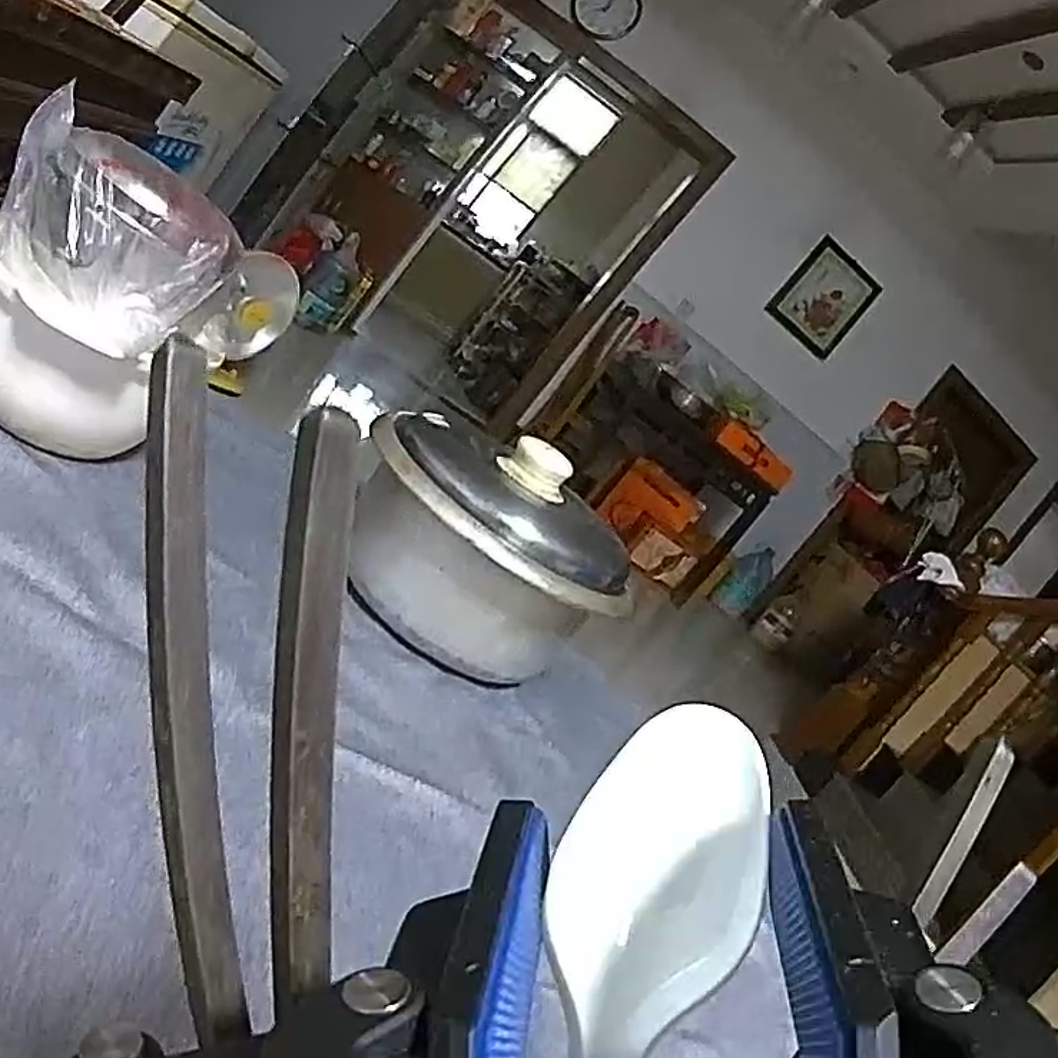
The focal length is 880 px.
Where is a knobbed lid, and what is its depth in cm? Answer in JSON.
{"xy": [510, 493], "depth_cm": 54.8}
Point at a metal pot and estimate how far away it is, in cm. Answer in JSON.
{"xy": [471, 557], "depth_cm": 51.4}
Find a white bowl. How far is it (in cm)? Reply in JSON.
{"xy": [65, 395], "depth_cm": 37.8}
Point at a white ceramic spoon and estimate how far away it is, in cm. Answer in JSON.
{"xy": [662, 861], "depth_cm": 13.2}
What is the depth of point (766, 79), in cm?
415.4
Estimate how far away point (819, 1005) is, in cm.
8.3
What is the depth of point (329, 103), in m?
2.556
